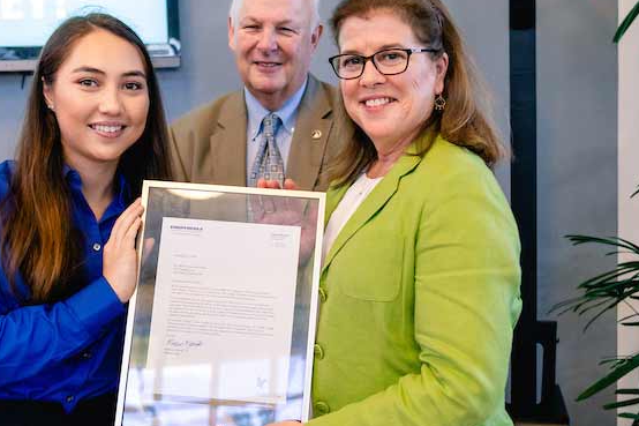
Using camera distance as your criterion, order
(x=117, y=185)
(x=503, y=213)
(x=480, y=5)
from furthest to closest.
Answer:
1. (x=480, y=5)
2. (x=117, y=185)
3. (x=503, y=213)

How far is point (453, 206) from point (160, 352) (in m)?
0.52

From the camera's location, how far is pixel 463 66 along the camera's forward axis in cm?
138

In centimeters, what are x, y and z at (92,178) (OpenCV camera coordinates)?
(-38, -6, 150)

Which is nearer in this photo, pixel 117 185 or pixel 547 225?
pixel 117 185

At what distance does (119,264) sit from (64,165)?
0.20 m

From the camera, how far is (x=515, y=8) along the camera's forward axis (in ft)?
7.77

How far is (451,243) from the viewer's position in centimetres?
125

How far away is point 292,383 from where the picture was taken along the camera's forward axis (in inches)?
54.8

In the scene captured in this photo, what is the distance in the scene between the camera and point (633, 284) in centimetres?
225

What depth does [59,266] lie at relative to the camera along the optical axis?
4.62 feet

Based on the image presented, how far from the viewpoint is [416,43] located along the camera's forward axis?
133 centimetres

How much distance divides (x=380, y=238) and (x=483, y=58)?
5.67 ft

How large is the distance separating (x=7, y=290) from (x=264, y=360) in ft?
1.36

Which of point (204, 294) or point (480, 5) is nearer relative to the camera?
point (204, 294)

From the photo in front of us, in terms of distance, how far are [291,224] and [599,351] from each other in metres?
1.95

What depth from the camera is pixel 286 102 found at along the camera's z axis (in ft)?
6.63

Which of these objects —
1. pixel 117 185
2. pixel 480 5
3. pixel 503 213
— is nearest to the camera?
pixel 503 213

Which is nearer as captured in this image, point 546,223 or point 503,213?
point 503,213

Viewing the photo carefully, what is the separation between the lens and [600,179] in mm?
2992

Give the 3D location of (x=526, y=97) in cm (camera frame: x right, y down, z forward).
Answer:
(55, -31, 238)

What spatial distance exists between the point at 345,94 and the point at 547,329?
4.45 ft

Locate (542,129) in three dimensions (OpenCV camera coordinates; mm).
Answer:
(735, -274, 2949)
